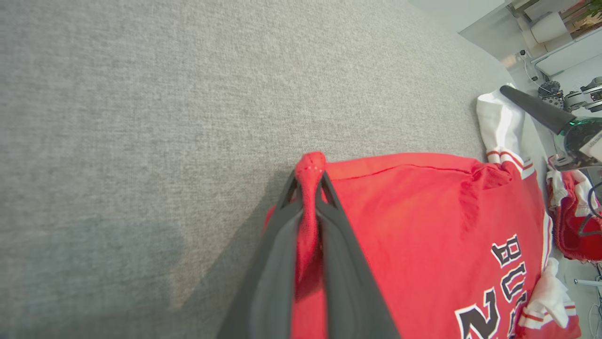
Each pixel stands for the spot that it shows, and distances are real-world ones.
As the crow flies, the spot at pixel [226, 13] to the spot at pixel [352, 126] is 9.6 centimeters.
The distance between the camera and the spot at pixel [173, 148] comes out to 9.1 centimeters.
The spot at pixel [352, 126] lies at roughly 14.4 centimeters from the camera.
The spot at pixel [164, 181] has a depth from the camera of 8.7 centimeters.
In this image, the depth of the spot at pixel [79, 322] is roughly 6.6 centimeters.
